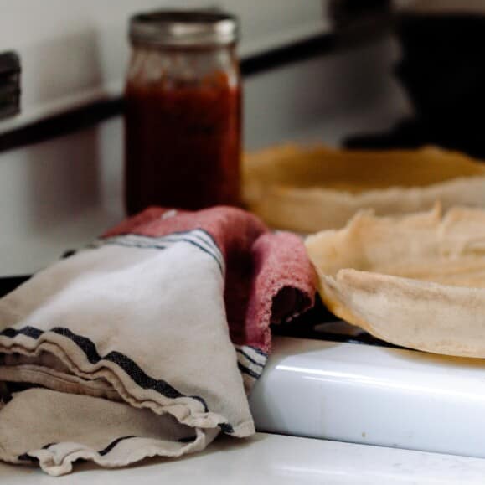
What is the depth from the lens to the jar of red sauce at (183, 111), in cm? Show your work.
Edge pixels: (183, 9), (183, 208)
True span across the line of sight ≈ 15.2 cm
Span in pixels = 208 − 9 = 199 px
Focal length ≈ 2500 px
Distance = focal length × true span / span in pixels = 2500 × 15.2 / 199 = 191.0 cm
